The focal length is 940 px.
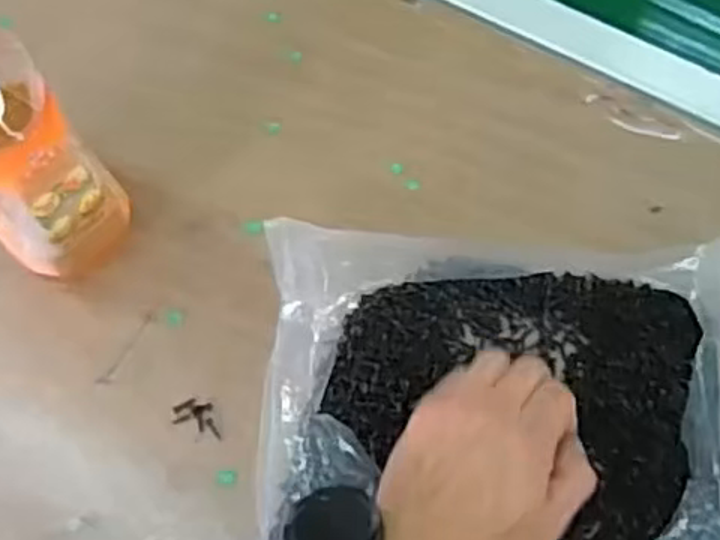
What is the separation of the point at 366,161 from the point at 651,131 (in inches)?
7.74

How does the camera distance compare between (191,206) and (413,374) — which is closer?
(413,374)

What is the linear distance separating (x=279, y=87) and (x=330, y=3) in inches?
3.16

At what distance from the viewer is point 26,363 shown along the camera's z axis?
1.911 feet

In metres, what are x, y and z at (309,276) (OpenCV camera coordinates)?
(-0.030, 0.004, 0.568)

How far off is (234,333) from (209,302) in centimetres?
2.9

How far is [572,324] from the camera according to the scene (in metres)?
0.573

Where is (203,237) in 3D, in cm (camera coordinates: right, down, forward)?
(-10.1, -2.1, 61.5)

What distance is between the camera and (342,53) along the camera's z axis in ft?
2.235

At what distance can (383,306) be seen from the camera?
580 millimetres

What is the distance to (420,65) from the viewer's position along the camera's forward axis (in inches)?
26.39

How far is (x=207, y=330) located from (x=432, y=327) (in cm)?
13.9

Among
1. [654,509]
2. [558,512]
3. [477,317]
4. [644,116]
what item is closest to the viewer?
[558,512]

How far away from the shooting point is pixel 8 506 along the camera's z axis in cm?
54.3

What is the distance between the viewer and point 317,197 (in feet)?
2.065

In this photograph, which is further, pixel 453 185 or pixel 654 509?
pixel 453 185

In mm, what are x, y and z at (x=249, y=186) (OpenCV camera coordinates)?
(-74, -56, 635)

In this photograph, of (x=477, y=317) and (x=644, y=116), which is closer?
(x=477, y=317)

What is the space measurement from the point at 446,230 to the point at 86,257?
22.5 centimetres

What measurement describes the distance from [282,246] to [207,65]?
7.09 inches

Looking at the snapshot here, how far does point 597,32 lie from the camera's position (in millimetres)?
676

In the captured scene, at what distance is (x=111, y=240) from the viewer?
23.40 inches

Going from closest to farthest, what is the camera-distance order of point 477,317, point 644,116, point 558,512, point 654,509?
point 558,512 < point 654,509 < point 477,317 < point 644,116
